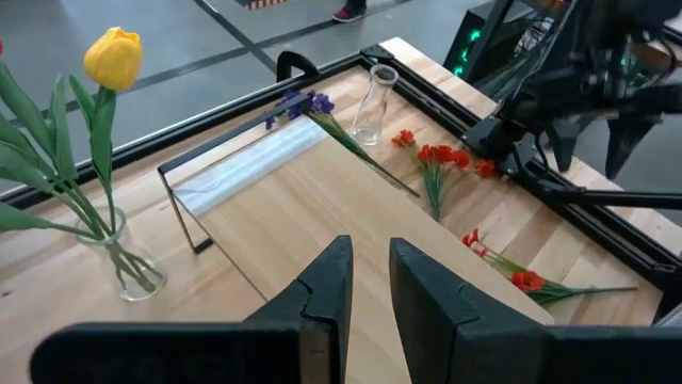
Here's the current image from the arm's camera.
Input: which of the point at [330, 48] and the point at [173, 297] does the camera see from farther away
1) the point at [330, 48] 2) the point at [173, 297]
Output: 1) the point at [330, 48]
Input: distance from camera to the point at [525, 214]?
1) 135.1 cm 2) 62.2 cm
Output: 2) 62.2 cm
Input: Estimate the distance from the camera to the point at [428, 173].
1) 33.9 cm 2) 63.0 cm
Output: 2) 63.0 cm
